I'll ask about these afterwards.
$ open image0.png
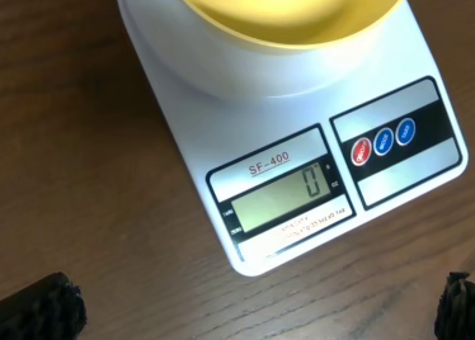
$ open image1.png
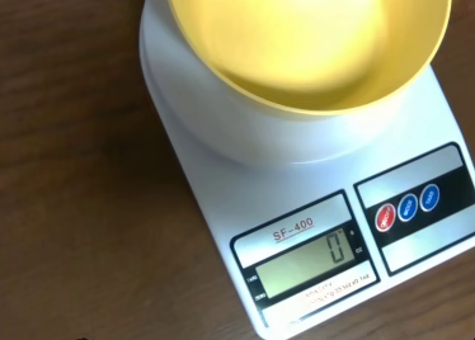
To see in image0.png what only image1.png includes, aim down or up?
up
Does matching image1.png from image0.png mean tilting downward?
no
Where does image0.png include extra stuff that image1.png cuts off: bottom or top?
bottom
